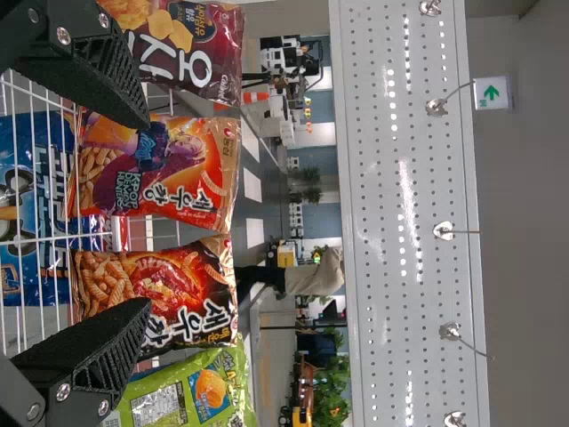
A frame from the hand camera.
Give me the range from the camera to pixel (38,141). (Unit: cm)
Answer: The camera is 46.6 cm from pixel (38,141).
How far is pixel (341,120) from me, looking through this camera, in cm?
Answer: Roughly 50.2 cm from the viewpoint.
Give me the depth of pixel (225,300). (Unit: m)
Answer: I'd say 0.504 m.
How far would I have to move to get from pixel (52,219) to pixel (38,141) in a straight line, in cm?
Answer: Roughly 10.6 cm in a straight line.
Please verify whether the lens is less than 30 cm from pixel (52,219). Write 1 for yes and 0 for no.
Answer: 0
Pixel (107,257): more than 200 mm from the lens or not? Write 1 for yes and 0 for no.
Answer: 1
